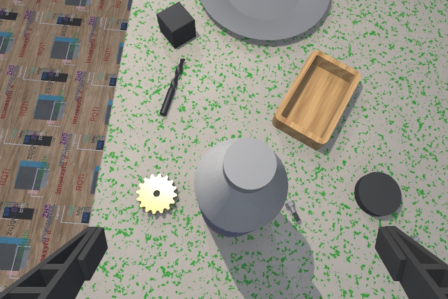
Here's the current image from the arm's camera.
Q1. To get my fingers lined up with the gear @ (151,192), which way and how far do I move sideways, in centimeters? No need to be exact. Reply in plain English.
A1. Should be 9 centimeters left.

Q2. Current distance from fingertips to the cap @ (378,194), in centimeters? No need to be exact. Reply in plain English.
A2. approx 28 centimeters

Q3. Measure the sideways offset of the drill bit @ (171,89) from the jaws. In centimeters, please. No need to be exact. Reply in plain English.
A3. Approximately 8 centimeters left.

